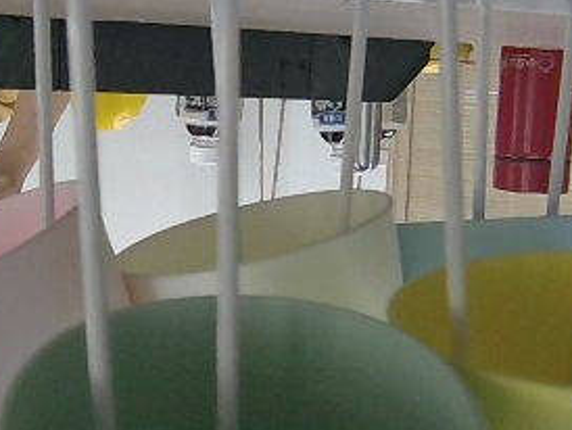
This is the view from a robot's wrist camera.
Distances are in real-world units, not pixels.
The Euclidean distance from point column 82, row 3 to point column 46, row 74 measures 11.9 centimetres.
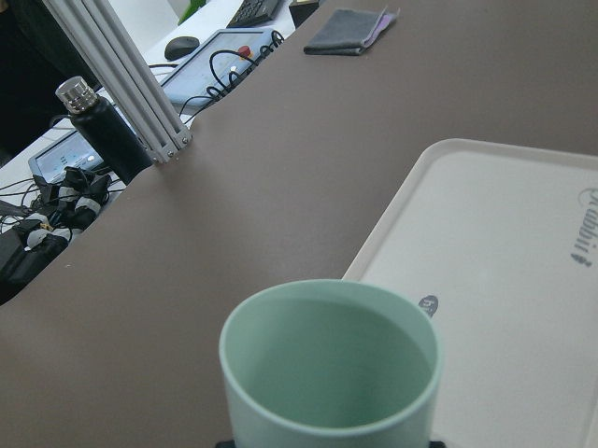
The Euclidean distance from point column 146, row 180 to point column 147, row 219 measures 8.9 centimetres.
